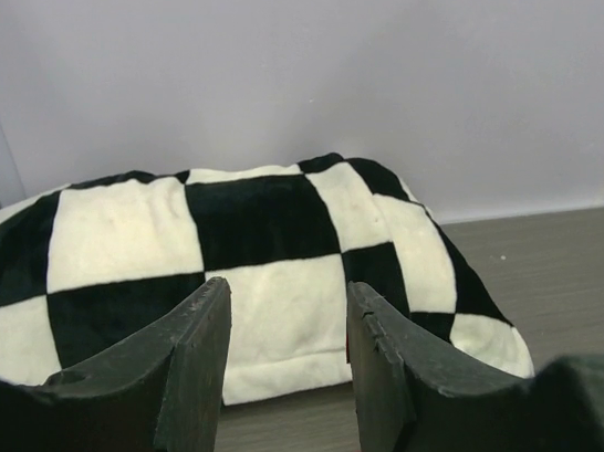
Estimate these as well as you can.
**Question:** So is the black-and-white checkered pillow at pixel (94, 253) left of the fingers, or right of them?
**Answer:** Looks like left.

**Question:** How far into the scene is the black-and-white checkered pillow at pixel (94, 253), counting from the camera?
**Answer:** The camera is 0.477 m from the black-and-white checkered pillow at pixel (94, 253).

